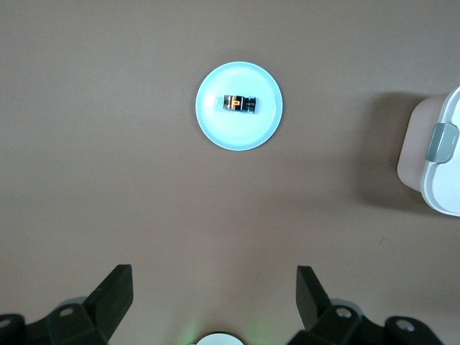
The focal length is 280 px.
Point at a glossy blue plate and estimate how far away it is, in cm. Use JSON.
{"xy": [237, 131], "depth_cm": 61.5}
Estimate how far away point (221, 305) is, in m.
0.702
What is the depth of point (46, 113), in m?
0.628
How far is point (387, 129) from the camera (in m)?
0.609
